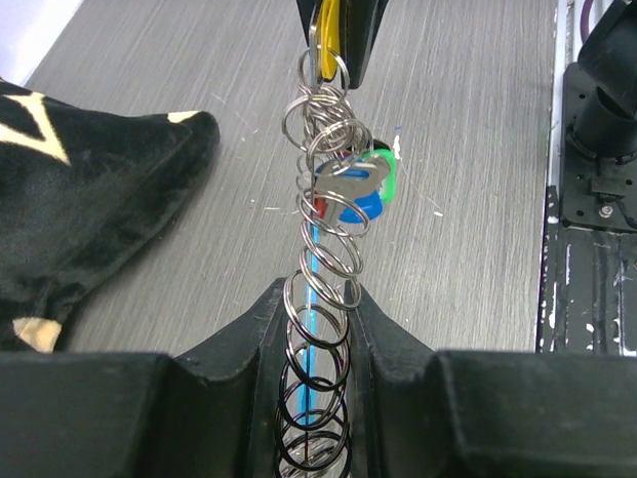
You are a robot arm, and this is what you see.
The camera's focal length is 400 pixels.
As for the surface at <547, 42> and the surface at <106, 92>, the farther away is the surface at <106, 92>.
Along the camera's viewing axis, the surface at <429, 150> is 43.1 centimeters out.
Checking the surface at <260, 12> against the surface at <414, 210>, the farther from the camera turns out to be the surface at <260, 12>.
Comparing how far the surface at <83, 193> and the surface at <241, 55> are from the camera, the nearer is the surface at <83, 193>.
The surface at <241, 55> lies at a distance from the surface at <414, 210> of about 32.7 centimeters.
